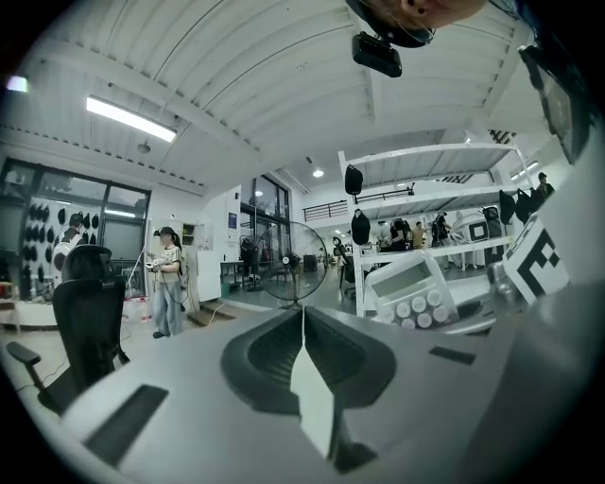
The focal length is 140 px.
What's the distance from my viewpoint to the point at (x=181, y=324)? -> 144.7 centimetres.
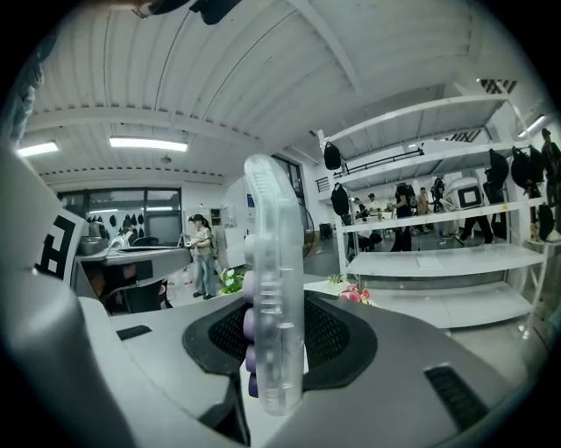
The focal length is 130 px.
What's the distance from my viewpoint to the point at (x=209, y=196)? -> 339.9 centimetres.
